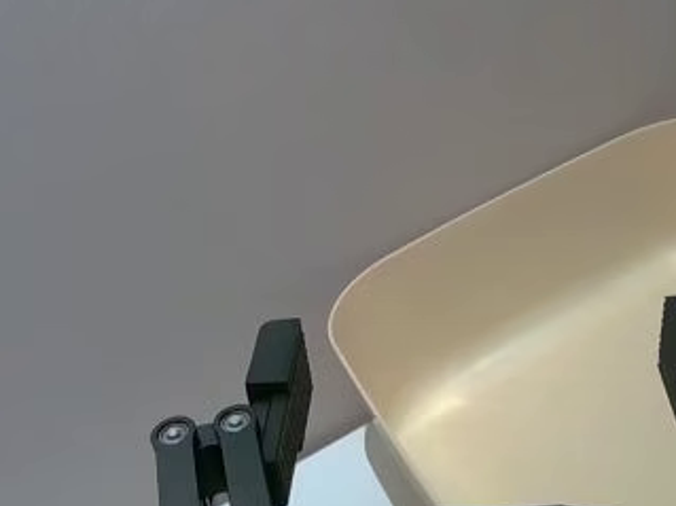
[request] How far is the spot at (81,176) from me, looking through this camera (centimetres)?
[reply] Roughly 34.6 centimetres.
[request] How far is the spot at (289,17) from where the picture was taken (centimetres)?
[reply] Roughly 35.0 centimetres.
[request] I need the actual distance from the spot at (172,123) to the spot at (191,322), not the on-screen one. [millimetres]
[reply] Roughly 92 millimetres.
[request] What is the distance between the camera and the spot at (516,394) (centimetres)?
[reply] Roughly 40.9 centimetres.
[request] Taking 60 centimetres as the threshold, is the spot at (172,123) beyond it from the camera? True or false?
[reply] False.
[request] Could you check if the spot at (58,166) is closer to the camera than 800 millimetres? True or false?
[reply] True.
